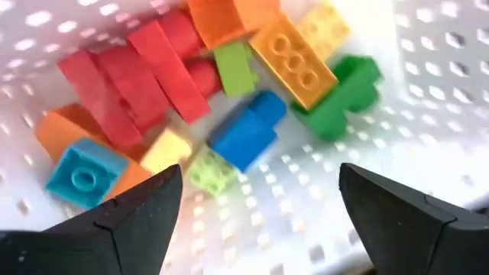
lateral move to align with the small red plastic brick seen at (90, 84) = 10.5 cm to the left.
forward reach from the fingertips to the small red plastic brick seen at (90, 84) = 5.7 cm.
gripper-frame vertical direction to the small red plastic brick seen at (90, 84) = Up.
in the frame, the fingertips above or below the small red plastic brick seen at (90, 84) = Below.
